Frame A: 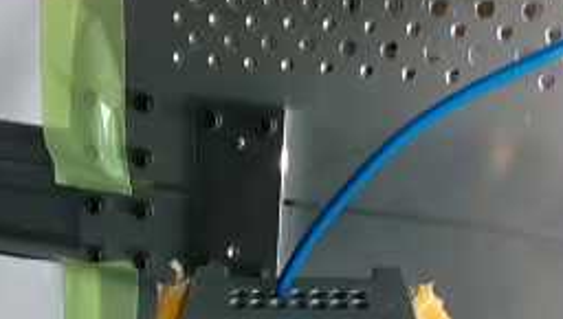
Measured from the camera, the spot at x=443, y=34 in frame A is 0.306m away.
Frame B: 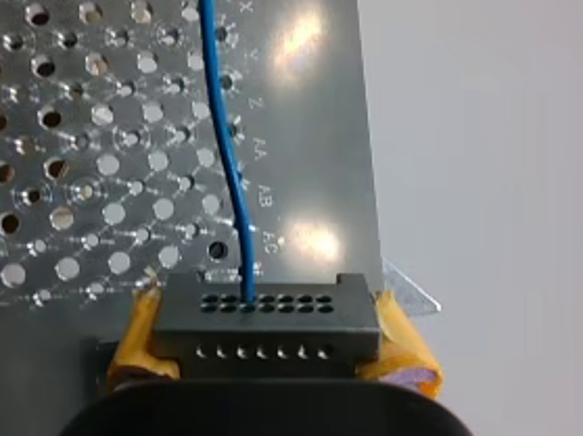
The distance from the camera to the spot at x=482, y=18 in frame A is 0.300m.
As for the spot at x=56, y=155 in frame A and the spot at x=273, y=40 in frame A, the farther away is the spot at x=56, y=155 in frame A.
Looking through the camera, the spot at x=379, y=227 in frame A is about 0.328m away.
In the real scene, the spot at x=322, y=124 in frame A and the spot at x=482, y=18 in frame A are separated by 0.088m, point to point.
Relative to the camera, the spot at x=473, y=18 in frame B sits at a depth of 0.303m.
